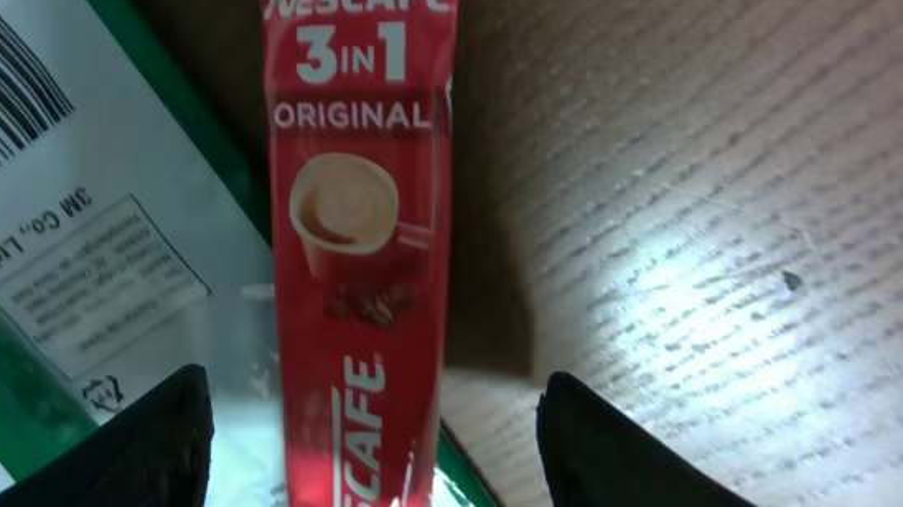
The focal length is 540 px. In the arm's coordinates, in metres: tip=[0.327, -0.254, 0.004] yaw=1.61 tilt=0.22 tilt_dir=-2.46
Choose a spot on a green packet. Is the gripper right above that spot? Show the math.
Green packet: at (58, 201)
Spot straight below the gripper: (374, 400)
Gap right in the picture ≈ -0.054 m
Gap up in the picture ≈ 0.035 m
Picture right, in the arm's axes = (cos(yaw), sin(yaw)) = (cos(1.61), sin(1.61)) = (-0.039, 0.999)
Picture up, in the arm's axes = (-sin(yaw), cos(yaw)) = (-0.999, -0.039)
Move = gap right · picture right + gap up · picture up = -0.054 · (-0.039, 0.999) + 0.035 · (-0.999, -0.039) = (-0.033, -0.055) m
Target = tip + move = (0.327, -0.254) + (-0.033, -0.055) = (0.294, -0.309) m
Length of the move = √((-0.033)² + (-0.055)²) = 0.064 m
Lined up (within 0.02 m)? 0.064 ≥ 0.02, so no
